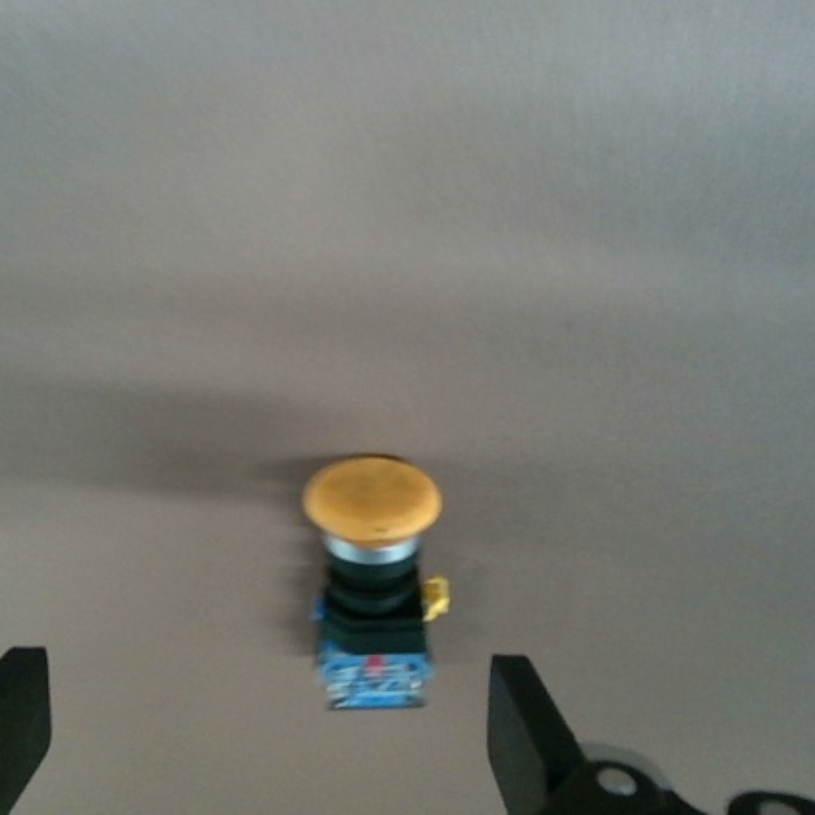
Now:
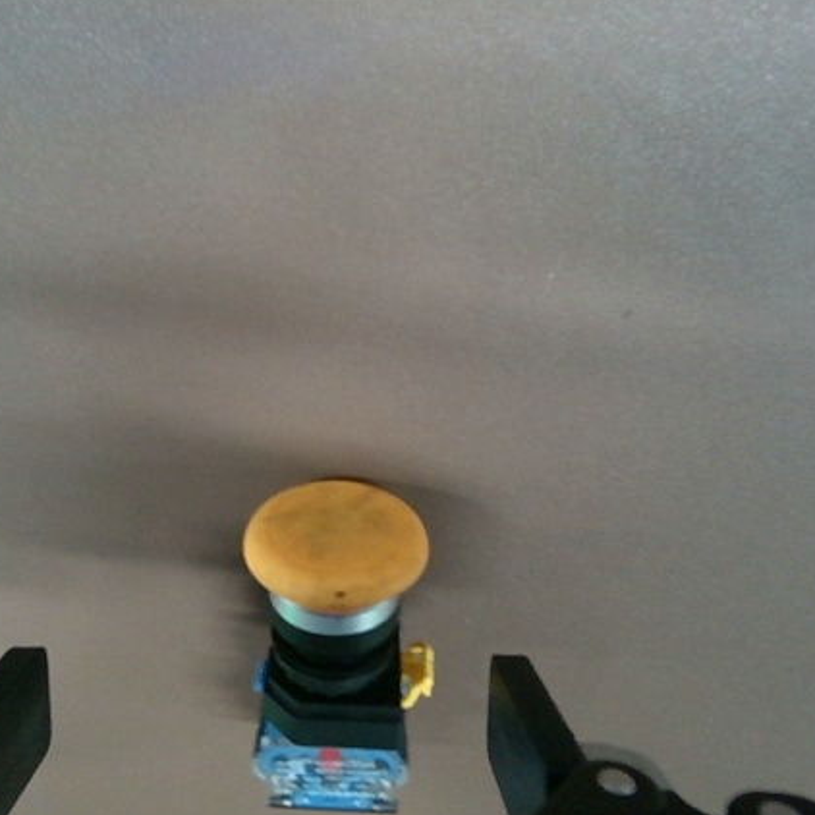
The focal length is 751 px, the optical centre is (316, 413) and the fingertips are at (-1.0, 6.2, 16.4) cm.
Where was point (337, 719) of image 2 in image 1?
[378, 632]
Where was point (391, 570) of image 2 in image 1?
[415, 513]
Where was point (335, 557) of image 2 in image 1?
[372, 506]
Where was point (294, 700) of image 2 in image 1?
[345, 618]
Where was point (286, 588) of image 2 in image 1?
[337, 528]
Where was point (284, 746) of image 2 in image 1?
[339, 657]
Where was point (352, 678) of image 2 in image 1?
[389, 599]
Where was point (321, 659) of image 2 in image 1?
[365, 585]
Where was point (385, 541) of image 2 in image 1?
[409, 494]
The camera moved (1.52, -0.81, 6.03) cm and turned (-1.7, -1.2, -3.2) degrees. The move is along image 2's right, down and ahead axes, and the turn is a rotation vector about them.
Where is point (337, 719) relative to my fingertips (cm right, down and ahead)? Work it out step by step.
In image 1: (378, 632)
Lens distortion: small
Corrected for the turn = (378, 632) rotated by (1.7, 1.2, 3.2) degrees = (382, 612)
Disparity in y = 612 - 719 = -107 px
Pixels from centre = 612 - 413 = 199 px
Depth = (focal length * move down - pixels from centre * move ahead) / disparity = (751 * (-0.81) - 199 * 6.03) / (-107) = (-608.31 - 1199.97) / (-107) = -1808.28 / (-107) = 16.9 cm
Right of the camera = (x - centre x) * depth / focal length = (337 - 316) * 16.9 / 751 = 0.5 cm
Down from the camera = (y - centre y) * depth / focal length = (719 - 413) * 16.9 / 751 = 6.9 cm
Offset = (right, down, depth) - fingertips = (0.5, 6.9, 16.9) - (-1.0, 6.2, 16.4) = (1.5, 0.7, 0.5) cm
Between the fingers? yes
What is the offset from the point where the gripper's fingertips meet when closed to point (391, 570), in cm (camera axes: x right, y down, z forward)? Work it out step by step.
In image 1: (415, 513)
Lens distortion: small
Corrected for the turn = (415, 513) rotated by (1.7, 1.2, 3.2) degrees = (426, 496)
Disparity in y = 496 - 570 = -74 px
Pixels from centre = 496 - 413 = 83 px
Depth = (focal length * move down - pixels from centre * move ahead) / disparity = (751 * (-0.81) - 83 * 6.03) / (-74) = (-608.31 - 500.49) / (-74) = -1108.8 / (-74) = 15.0 cm
Right of the camera = (x - centre x) * depth / focal length = (391 - 316) * 15.0 / 751 = 1.5 cm
Down from the camera = (y - centre y) * depth / focal length = (570 - 413) * 15.0 / 751 = 3.1 cm
Offset = (right, down, depth) - fingertips = (1.5, 3.1, 15.0) - (-1.0, 6.2, 16.4) = (2.5, -3.1, -1.4) cm
Between the fingers? no
